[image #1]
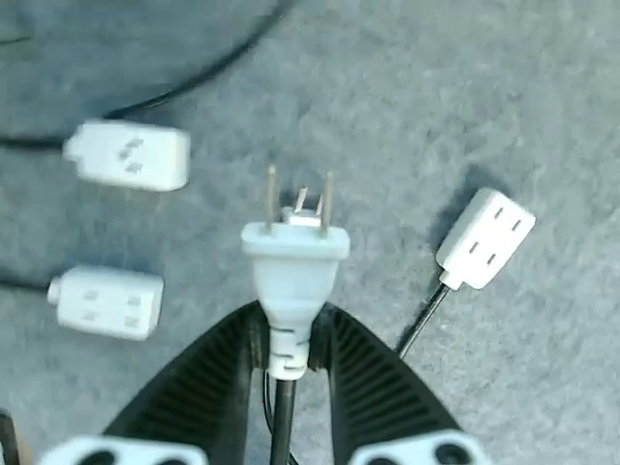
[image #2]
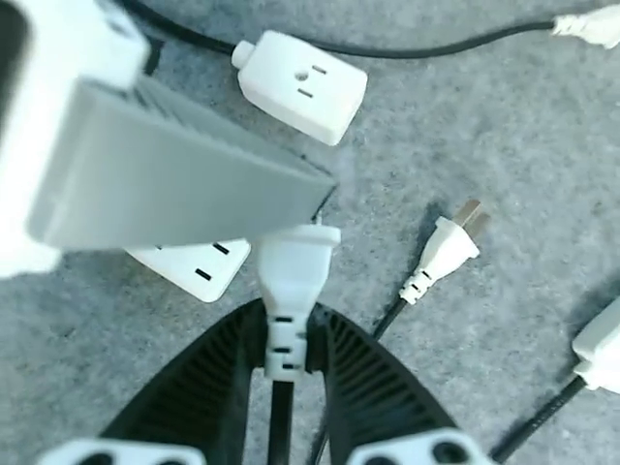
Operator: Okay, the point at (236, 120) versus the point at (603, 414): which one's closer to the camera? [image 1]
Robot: Closer: the point at (236, 120)
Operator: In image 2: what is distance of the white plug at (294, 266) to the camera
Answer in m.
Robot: About 0.117m from the camera.
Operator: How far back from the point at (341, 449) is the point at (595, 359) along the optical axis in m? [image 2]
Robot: Depth difference is 0.106m.
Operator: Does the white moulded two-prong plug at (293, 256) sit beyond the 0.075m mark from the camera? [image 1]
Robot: yes
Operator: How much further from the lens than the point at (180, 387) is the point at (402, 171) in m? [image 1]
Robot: Depth difference is 0.149m.
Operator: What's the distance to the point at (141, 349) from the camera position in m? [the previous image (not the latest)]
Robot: That's 0.254m.
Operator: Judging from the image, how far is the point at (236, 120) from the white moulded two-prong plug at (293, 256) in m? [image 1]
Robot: I'd say 0.139m.
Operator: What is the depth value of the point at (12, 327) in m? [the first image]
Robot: Maybe 0.249m.
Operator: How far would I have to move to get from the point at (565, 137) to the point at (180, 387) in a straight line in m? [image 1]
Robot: Close to 0.236m.
